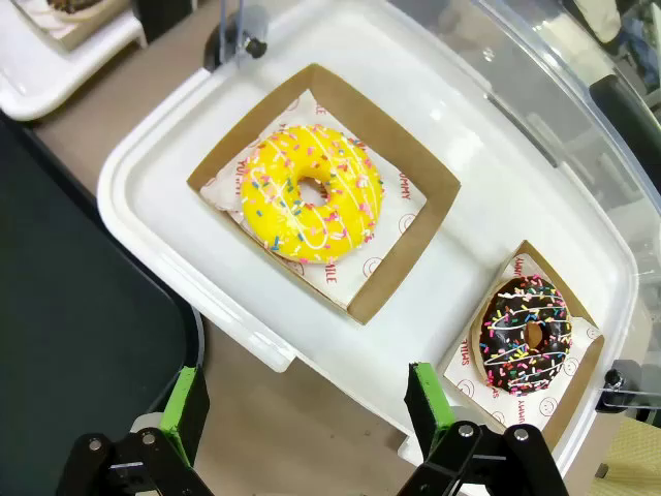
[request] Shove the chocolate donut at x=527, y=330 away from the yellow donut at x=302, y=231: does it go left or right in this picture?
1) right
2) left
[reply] 1
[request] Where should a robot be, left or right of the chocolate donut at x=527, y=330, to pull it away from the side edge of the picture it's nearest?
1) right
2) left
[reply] 2
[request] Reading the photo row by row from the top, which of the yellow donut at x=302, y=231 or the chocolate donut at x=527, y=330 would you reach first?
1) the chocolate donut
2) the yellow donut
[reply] 2
